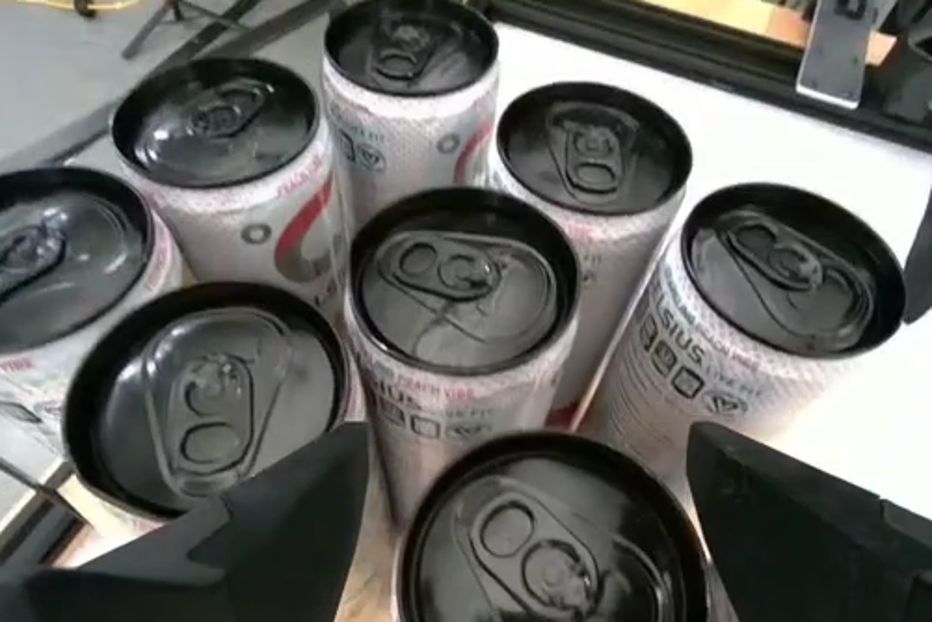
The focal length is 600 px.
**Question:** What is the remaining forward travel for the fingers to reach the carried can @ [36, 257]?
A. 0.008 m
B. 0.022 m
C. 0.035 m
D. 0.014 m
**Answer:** C

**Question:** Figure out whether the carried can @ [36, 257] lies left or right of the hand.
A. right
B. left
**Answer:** B

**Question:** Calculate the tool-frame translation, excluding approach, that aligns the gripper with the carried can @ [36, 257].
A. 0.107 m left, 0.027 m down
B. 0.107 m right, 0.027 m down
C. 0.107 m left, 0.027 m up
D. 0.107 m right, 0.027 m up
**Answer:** C

